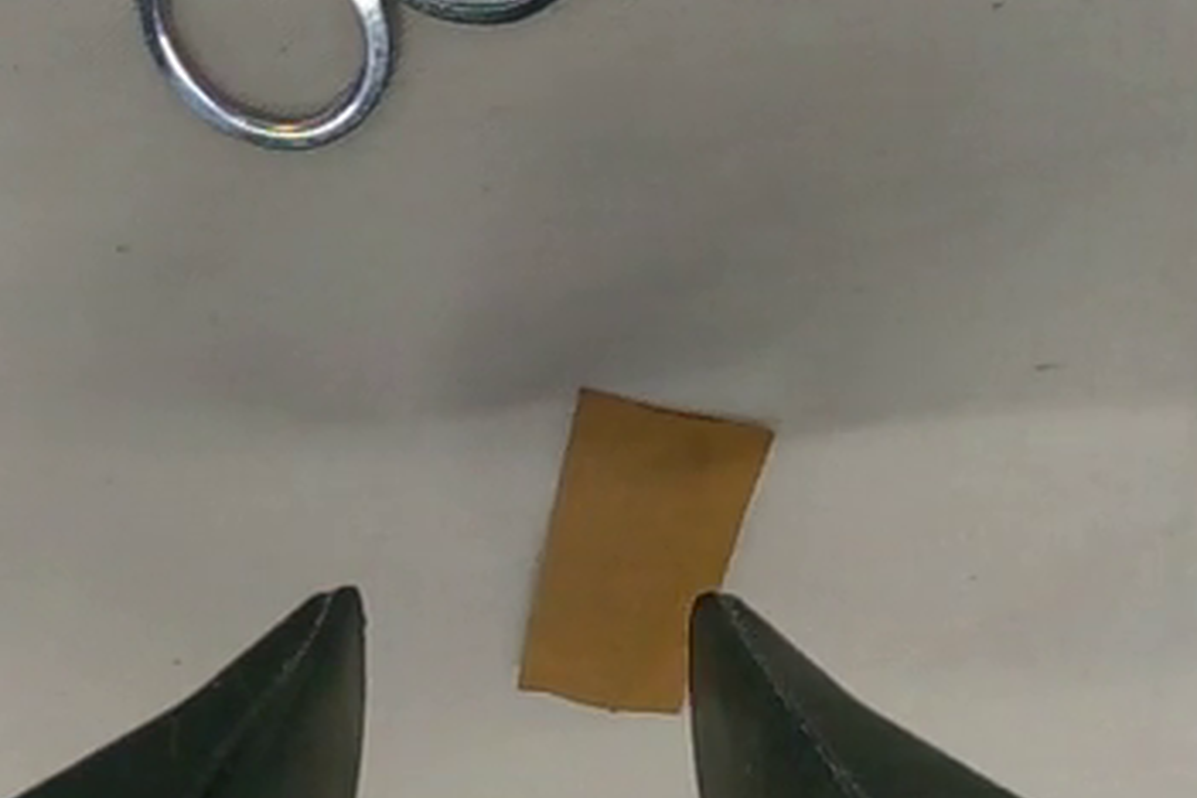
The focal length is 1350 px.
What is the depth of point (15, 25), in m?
0.147
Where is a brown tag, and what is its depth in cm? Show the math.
Pixel: (642, 550)
Edges: (547, 535), (723, 576)
Apparent size = √((723 - 547)² + (576 - 535)²) = 181 px
Real size ≈ 2.5 cm
Distance from the camera = focal length · real size / apparent size = 1350 · 2.5 / 181 = 18.6 cm
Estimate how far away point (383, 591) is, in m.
0.197
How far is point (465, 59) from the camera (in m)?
0.143
